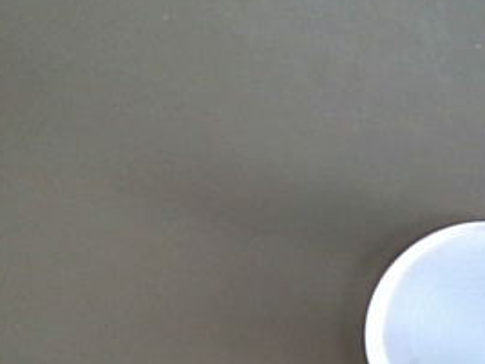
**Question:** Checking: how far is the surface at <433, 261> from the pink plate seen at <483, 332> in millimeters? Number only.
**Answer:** 71

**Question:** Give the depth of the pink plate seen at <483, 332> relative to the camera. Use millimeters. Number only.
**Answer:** 534

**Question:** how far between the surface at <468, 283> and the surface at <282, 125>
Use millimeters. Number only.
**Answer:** 192

